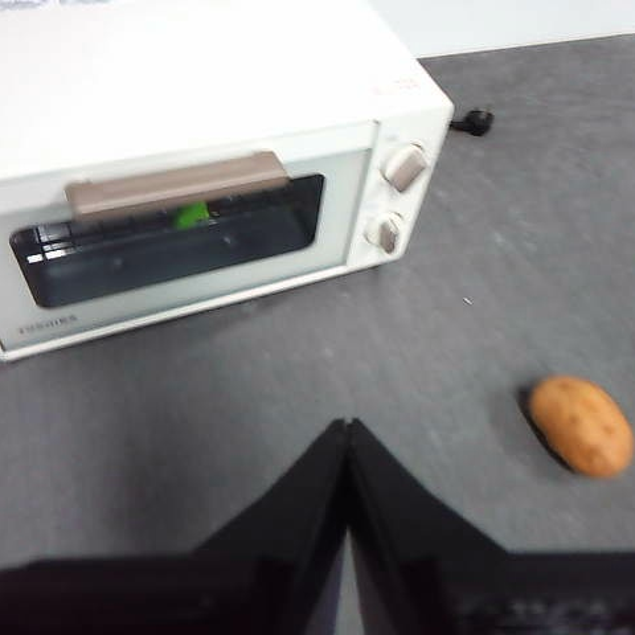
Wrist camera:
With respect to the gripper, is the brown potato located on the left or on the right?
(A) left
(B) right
B
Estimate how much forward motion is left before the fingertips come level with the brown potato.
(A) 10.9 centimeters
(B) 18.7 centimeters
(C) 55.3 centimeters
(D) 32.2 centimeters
D
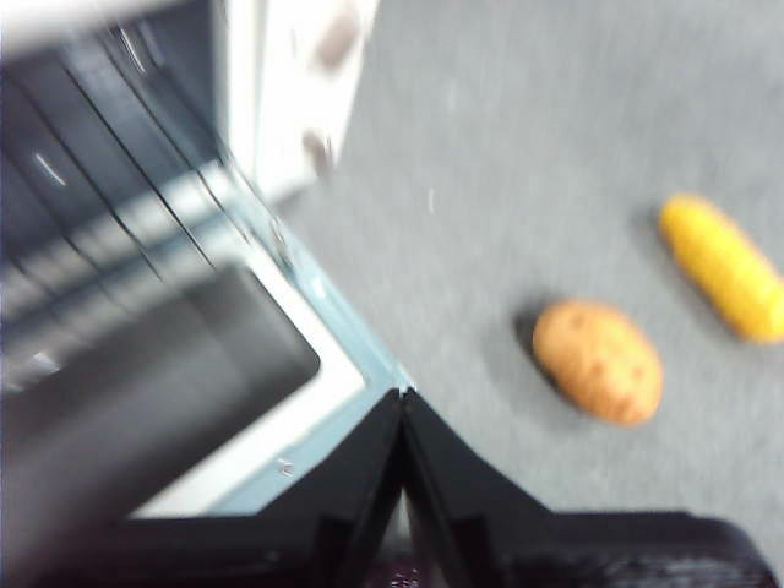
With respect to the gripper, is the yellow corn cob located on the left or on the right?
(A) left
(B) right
B
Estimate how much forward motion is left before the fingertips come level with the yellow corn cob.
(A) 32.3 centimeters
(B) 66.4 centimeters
A
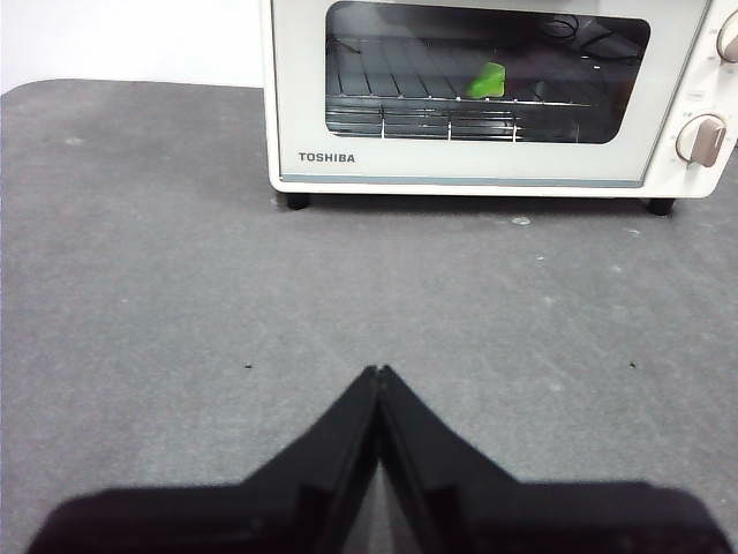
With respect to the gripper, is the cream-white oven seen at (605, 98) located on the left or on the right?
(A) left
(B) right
B
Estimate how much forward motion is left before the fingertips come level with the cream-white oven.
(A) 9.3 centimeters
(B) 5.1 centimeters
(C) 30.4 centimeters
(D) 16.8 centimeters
C
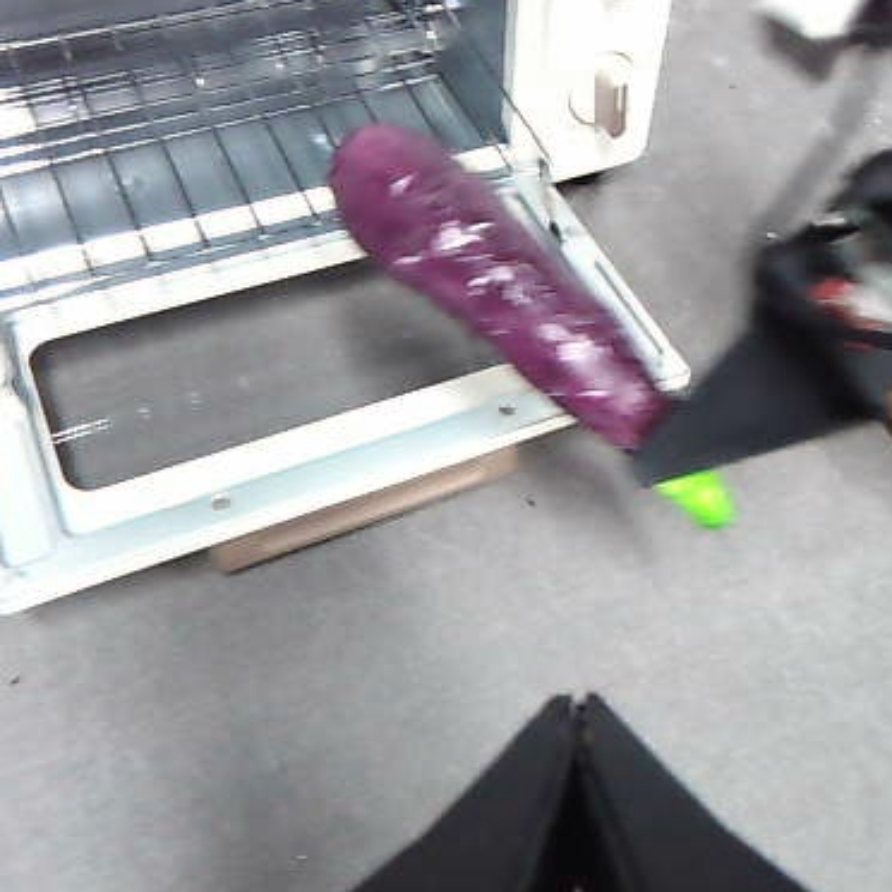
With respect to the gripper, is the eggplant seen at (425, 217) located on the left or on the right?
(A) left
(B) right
A
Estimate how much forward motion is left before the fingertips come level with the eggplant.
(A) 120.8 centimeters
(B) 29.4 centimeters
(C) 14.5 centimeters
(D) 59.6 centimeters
B
